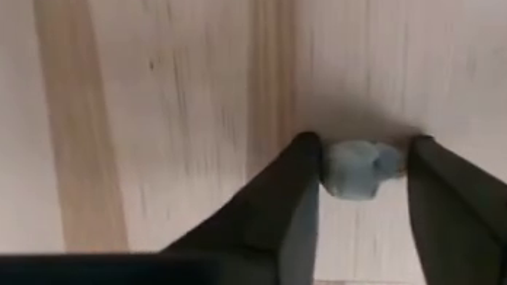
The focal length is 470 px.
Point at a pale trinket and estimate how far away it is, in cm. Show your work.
Pixel: (356, 169)
Opposite edges: (363, 140), (363, 199)
Span in the image = 199 - 140 = 59 px
Actual span ~ 1.1 cm
Distance from the camera = focal length * actual span / span in the image = 470 * 1.1 / 59 = 8.8 cm
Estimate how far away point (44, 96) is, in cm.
8.6
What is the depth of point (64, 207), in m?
0.09
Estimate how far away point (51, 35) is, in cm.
8.3
